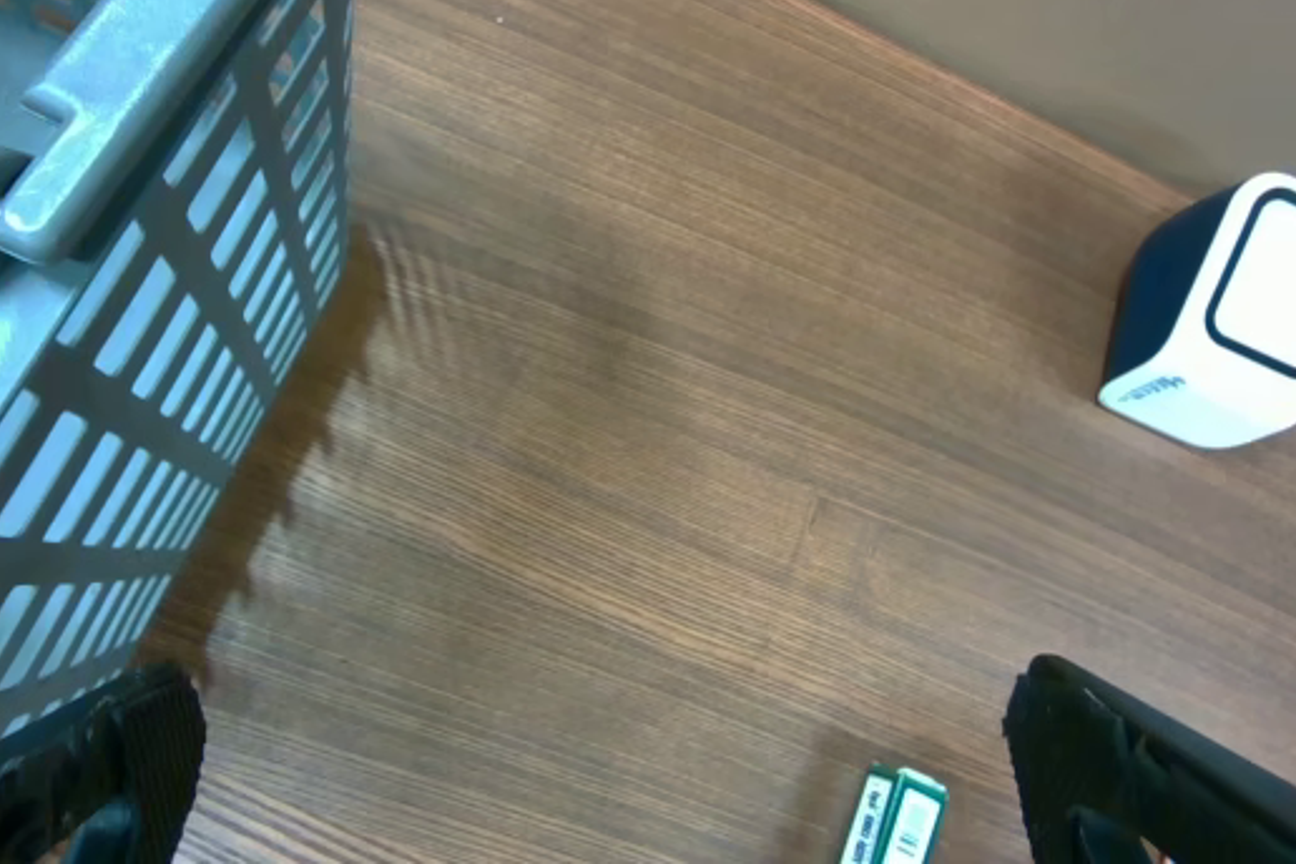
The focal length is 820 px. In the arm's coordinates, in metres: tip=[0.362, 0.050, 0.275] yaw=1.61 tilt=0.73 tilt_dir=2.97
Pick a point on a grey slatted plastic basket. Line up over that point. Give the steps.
Grey slatted plastic basket: pixel (74, 187)
Going straight down, the gripper lands at: (490, 643)
Gap right in the picture ≈ -0.069 m
Gap up in the picture ≈ 0.063 m
Picture right, in the arm's axes = (cos(yaw), sin(yaw)) = (cos(1.61), sin(1.61)) = (-0.039, 0.999)
Picture up, in the arm's axes = (-sin(yaw), cos(yaw)) = (-0.999, -0.039)
Move = gap right × picture right + gap up × picture up = -0.069 × (-0.039, 0.999) + 0.063 × (-0.999, -0.039) = (-0.060, -0.071) m
Goal = tip + move = (0.362, 0.050) + (-0.060, -0.071) = (0.302, -0.021) m
Length of the move = √((-0.060)² + (-0.071)²) = 0.093 m
Lined up to begin with (within 0.02 m)? 0.093 ≥ 0.02, so no
